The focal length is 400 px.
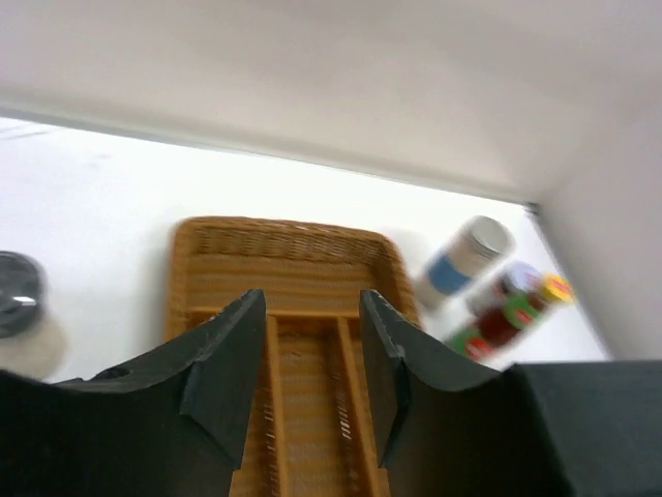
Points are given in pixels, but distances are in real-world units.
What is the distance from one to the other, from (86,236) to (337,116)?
0.40 metres

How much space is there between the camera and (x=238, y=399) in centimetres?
11.7

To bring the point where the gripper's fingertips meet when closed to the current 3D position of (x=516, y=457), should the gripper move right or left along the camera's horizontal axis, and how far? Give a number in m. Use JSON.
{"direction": "right", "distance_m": 0.024}

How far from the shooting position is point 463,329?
0.51m

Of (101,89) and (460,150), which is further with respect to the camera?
(460,150)

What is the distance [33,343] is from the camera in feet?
1.11

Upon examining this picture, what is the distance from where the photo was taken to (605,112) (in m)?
0.69

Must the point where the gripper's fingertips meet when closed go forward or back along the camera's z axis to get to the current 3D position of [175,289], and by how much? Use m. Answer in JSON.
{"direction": "forward", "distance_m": 0.262}

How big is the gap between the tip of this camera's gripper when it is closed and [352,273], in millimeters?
421

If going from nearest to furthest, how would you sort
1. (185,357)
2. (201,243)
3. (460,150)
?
(185,357) → (201,243) → (460,150)

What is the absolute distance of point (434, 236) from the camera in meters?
0.69

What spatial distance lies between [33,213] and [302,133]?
39.2cm

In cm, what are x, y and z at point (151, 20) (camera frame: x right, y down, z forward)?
(-21.1, -28.8, 49.0)

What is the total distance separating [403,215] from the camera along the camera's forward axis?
693 millimetres

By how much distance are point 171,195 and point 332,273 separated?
247 millimetres

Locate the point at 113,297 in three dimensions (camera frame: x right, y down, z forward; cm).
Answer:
(-23.4, 4.8, 44.5)

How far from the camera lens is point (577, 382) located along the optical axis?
3.2cm

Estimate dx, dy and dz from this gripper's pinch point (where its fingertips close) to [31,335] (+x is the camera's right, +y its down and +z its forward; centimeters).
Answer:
(-23.6, 5.1, 17.9)

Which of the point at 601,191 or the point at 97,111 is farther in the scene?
the point at 601,191

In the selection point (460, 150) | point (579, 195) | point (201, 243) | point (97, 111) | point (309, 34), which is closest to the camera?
point (201, 243)

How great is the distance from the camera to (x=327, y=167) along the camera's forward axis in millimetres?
702

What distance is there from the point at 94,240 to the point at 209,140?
0.25 metres

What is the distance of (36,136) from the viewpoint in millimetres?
534

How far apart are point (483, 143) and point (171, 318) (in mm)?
607

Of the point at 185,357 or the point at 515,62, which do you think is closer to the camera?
the point at 185,357

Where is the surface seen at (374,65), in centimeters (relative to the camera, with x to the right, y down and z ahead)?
(7.4, -26.9, 57.4)

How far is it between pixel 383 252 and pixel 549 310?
21.2 cm
